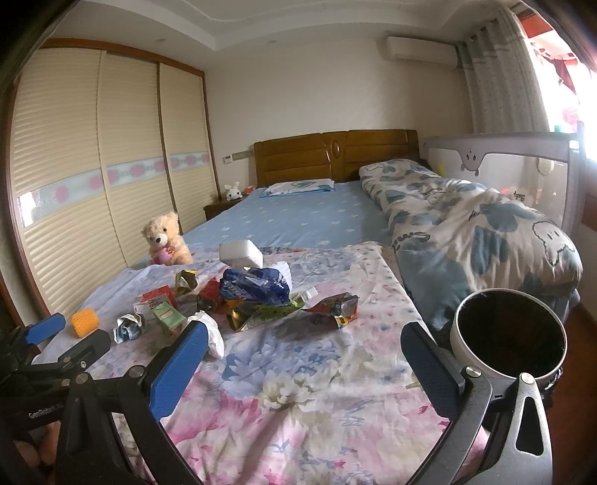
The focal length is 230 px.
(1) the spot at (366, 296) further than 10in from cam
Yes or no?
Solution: yes
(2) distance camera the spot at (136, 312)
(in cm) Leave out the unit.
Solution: 33.1
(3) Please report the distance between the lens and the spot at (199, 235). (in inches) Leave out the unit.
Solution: 45.2
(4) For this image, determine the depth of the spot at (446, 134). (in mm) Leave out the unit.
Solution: 1907
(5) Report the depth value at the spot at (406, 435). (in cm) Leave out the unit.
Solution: 14.7
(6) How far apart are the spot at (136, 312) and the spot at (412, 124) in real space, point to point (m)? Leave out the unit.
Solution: 2.662
